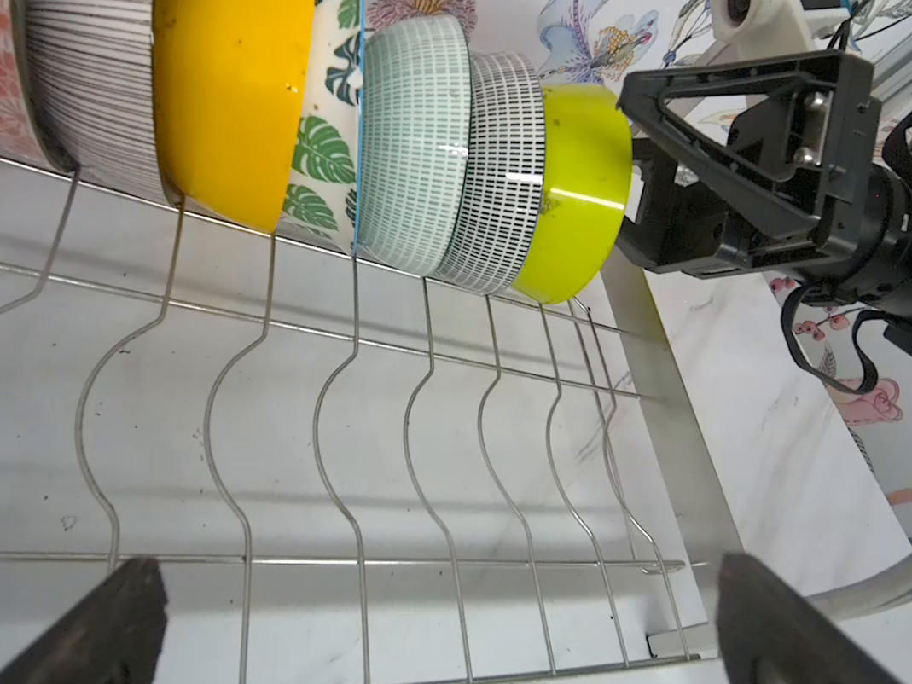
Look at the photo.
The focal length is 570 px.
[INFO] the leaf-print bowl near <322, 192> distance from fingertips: 0.15m.
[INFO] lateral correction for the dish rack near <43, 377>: Left by 0.15m.
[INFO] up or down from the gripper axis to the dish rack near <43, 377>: Down.
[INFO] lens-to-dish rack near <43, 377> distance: 0.21m.
